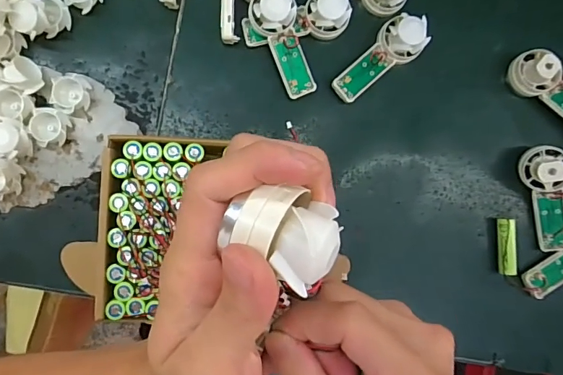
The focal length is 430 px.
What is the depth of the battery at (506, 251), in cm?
38.4
